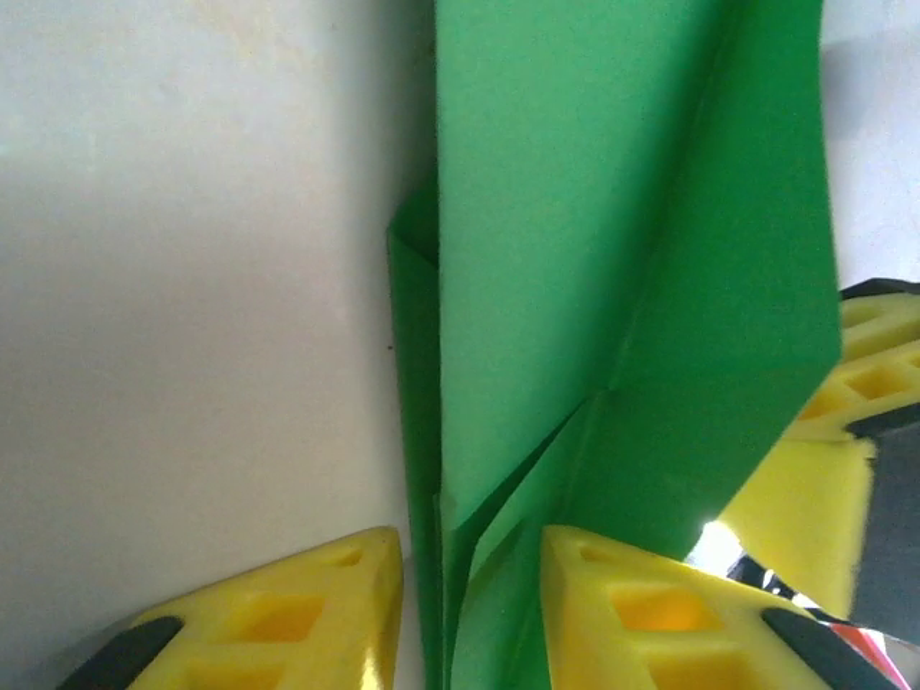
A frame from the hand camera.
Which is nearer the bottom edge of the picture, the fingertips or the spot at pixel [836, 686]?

The spot at pixel [836, 686].

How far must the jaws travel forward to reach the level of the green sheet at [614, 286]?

About 0.6 in.

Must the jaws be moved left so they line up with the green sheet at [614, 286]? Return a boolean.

False

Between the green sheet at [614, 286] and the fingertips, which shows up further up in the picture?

The green sheet at [614, 286].

